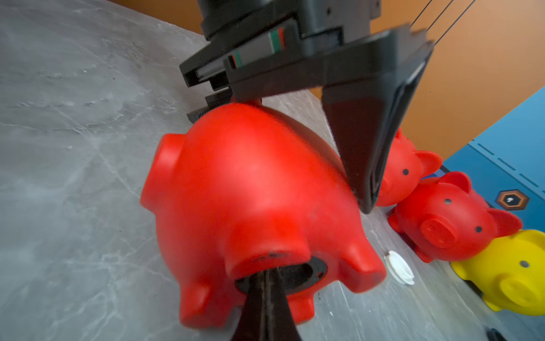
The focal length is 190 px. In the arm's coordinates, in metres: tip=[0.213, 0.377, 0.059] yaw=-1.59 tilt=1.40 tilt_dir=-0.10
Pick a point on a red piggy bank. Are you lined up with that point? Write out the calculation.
Red piggy bank: at (445, 218)
Spot straight below the gripper: (267, 275)
Error right in the image ≈ 0.235 m
Error up in the image ≈ 0.107 m
Image right, in the arm's axes = (cos(yaw), sin(yaw)) = (cos(-1.59), sin(-1.59)) = (-0.019, -1.000)
Image up, in the arm's axes = (-sin(yaw), cos(yaw)) = (1.000, -0.019)
Move = error right × image right + error up × image up = 0.235 × (-0.019, -1.000) + 0.107 × (1.000, -0.019) = (0.103, -0.237) m
New position = tip + move = (0.213, 0.377) + (0.103, -0.237) = (0.316, 0.140) m
Distance to move = √(0.103² + (-0.237)²) = 0.258 m
Lined up (within 0.02 m)? 0.258 ≥ 0.02, so no
